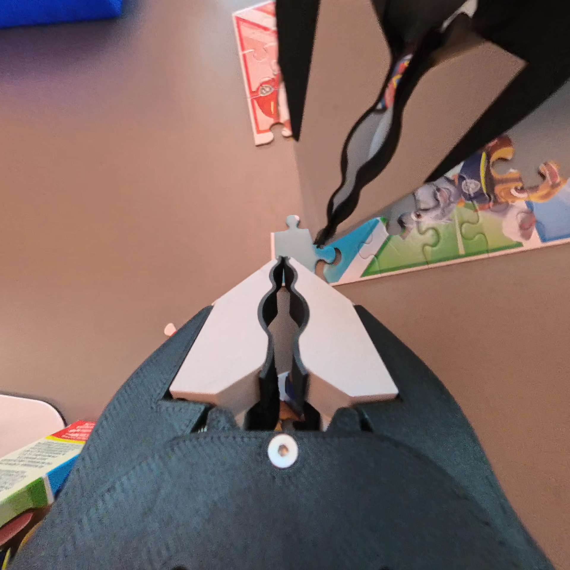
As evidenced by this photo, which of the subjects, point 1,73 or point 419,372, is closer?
point 419,372

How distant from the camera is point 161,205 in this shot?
0.608 feet

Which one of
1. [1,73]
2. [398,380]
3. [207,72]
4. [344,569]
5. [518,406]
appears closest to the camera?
[344,569]

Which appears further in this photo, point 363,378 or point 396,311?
point 396,311

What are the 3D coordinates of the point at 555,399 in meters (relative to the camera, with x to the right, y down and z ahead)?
(0.157, 0.067, 0.139)

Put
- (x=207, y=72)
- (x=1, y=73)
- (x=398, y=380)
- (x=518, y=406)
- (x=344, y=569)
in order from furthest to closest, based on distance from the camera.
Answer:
(x=1, y=73)
(x=207, y=72)
(x=518, y=406)
(x=398, y=380)
(x=344, y=569)

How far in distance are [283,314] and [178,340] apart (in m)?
0.092

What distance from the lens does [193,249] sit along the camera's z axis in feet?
0.585

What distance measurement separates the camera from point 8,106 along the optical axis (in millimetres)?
214

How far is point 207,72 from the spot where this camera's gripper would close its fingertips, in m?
0.172

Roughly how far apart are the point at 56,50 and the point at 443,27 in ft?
1.024

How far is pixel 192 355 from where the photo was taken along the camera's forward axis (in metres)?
0.075

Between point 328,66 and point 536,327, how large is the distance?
181 mm

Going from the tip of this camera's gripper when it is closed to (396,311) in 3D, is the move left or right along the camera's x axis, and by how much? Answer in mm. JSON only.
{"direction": "right", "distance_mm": 73}

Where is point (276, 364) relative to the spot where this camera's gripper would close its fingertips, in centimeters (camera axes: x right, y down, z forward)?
(-0.6, 6.9, 1.0)

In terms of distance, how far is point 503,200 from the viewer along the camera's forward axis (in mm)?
154

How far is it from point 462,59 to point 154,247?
19.2 centimetres

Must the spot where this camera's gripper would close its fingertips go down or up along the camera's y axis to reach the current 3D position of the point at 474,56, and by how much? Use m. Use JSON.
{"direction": "up", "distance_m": 0.051}

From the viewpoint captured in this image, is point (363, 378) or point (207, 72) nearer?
point (363, 378)

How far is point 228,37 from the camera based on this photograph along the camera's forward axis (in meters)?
0.193

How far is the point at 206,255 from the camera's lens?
177 millimetres

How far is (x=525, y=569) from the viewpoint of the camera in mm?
38

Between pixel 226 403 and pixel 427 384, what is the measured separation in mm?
55

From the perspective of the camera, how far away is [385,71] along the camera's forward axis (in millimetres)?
76

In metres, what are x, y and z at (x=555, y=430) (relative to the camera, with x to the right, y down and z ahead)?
(0.155, 0.083, 0.138)

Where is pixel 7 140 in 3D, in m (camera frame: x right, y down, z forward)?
(-0.244, -0.127, 0.211)

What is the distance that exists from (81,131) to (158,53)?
9.2cm
